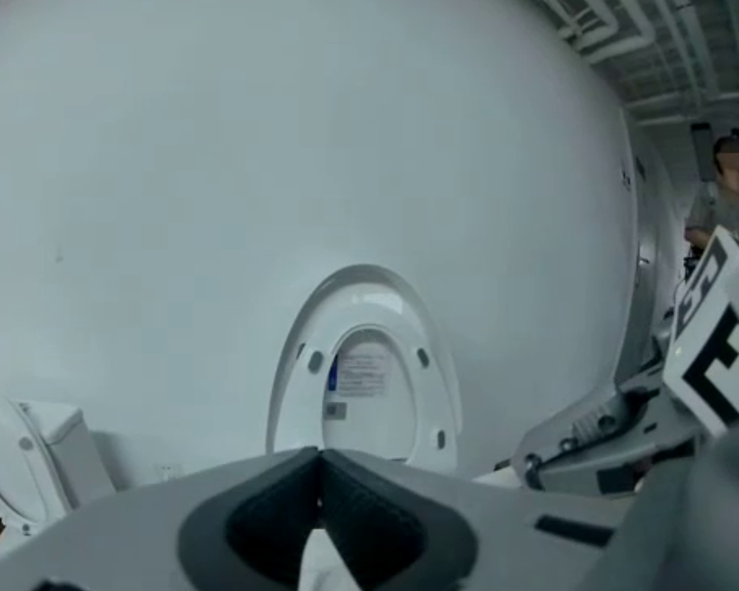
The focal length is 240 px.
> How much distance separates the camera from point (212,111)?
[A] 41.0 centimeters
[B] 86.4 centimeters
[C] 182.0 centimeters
[A] 41.0 centimeters
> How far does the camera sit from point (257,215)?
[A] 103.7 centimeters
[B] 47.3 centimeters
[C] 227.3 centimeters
[B] 47.3 centimeters
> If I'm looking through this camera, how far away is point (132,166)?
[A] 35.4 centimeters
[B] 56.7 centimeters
[A] 35.4 centimeters
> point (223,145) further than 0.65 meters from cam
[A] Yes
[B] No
[B] No
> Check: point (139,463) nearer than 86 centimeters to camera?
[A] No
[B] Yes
[B] Yes
